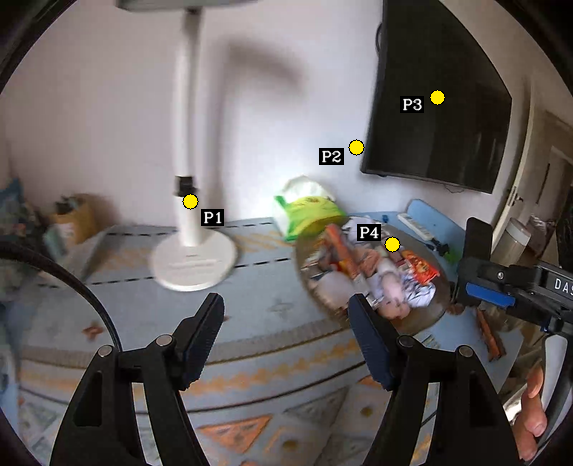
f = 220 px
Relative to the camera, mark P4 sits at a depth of 32.9 centimeters.
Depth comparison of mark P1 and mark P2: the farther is mark P2.
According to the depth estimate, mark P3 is 32.8 centimeters from the camera.
